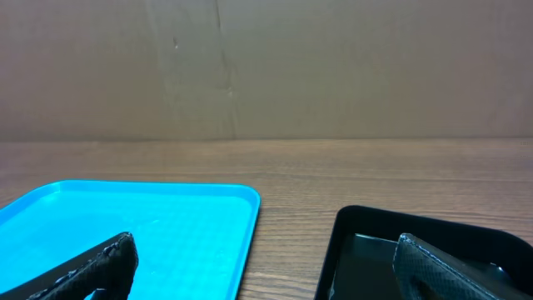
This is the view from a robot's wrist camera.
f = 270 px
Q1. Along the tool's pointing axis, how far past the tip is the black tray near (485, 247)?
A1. 5.8 in.

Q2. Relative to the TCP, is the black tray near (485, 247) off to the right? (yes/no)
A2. Yes.

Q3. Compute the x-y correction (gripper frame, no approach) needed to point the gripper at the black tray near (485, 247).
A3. 9.3 in right, 5.7 in down.

